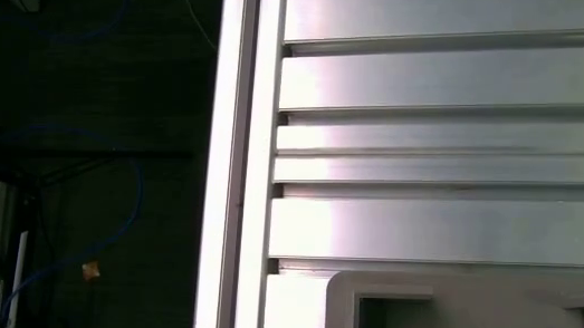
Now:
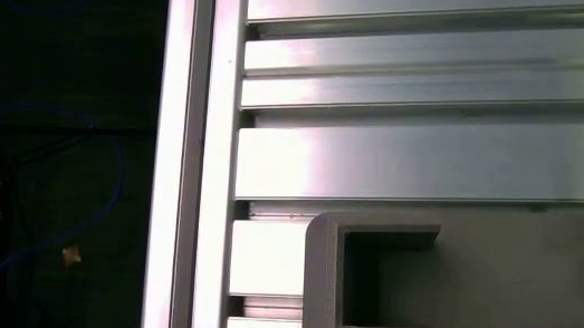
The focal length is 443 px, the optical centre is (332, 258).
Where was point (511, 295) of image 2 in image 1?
out of view
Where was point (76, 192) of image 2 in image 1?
[96, 210]
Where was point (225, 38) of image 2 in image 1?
[259, 122]
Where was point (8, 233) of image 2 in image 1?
[31, 249]
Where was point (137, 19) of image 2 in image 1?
[157, 47]
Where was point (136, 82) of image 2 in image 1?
[155, 106]
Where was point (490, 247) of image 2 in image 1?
[475, 301]
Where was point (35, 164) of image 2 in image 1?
[58, 183]
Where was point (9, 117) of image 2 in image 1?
[35, 139]
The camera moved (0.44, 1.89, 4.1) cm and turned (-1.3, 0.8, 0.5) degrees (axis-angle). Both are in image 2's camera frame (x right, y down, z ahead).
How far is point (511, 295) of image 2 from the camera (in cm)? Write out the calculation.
Same point in image 1: out of view, so can't triangulate
Estimated depth ≈ 16.0 cm
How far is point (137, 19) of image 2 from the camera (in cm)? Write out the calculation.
Same point in image 1: (157, 47)
Lens distortion: small
Without the rotation = (157, 47) rotated by (1.3, -0.8, -0.5) degrees = (146, 35)
Parallax in y = 35 - 19 = 16 px
Pixels from centre = 35 - 258 = -223 px
Depth = (focal length · move down - pixels from centre · move ahead) / parallax = (443 · 1.89 - (-223) · 4.1) / 16 = (837.27 - (-914.3)) / 16 = 1751.57 / 16 = 109.5 cm
